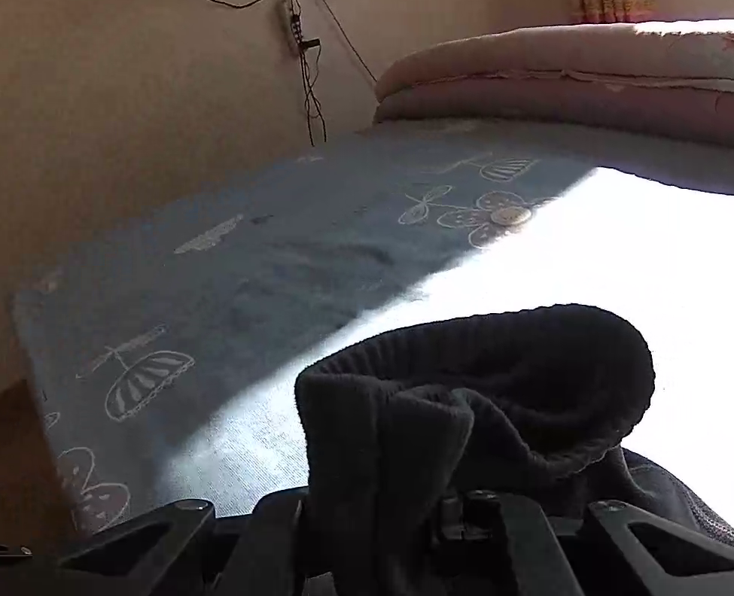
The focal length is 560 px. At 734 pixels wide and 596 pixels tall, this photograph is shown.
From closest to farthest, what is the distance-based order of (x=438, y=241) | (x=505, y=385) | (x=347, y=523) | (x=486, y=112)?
1. (x=347, y=523)
2. (x=505, y=385)
3. (x=438, y=241)
4. (x=486, y=112)

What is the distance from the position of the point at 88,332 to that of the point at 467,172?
0.60 m

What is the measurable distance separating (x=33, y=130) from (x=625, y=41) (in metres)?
1.50

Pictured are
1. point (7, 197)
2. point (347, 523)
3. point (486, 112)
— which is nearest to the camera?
point (347, 523)

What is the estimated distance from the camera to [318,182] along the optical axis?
1004 mm

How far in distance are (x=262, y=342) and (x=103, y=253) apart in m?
0.57

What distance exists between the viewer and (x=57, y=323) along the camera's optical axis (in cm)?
72.7

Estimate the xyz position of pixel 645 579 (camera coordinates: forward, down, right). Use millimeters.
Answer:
(62, 38, 37)

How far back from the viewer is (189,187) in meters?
1.70

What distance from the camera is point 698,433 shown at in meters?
0.31

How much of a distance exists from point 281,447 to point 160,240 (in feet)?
2.08

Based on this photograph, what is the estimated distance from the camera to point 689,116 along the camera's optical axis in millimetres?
831

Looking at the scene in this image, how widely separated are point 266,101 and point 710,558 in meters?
1.90

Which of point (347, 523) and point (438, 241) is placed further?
point (438, 241)

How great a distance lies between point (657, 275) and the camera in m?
0.49

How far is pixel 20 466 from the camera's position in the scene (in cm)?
119.7

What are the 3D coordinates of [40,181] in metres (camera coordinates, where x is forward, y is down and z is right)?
(1.407, -0.349, -0.947)

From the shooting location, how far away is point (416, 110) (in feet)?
4.54

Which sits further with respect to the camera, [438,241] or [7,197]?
[7,197]

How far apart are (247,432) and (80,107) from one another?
1418 mm

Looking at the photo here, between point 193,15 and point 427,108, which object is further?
point 193,15

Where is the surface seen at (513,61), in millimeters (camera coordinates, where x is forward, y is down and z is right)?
(1135, -529, 315)

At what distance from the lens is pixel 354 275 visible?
620mm
